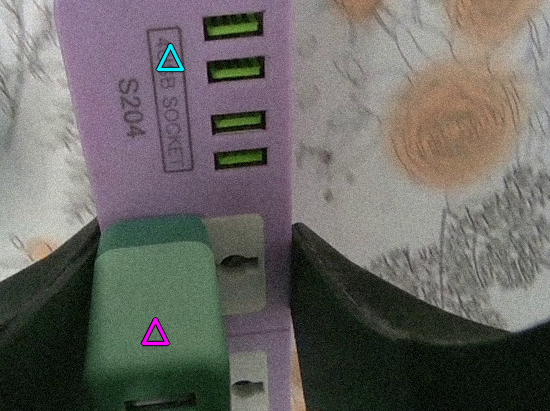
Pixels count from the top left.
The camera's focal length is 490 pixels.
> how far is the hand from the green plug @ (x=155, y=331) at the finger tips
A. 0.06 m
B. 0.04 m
A
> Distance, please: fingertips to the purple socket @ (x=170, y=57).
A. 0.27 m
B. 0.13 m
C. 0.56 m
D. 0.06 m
D
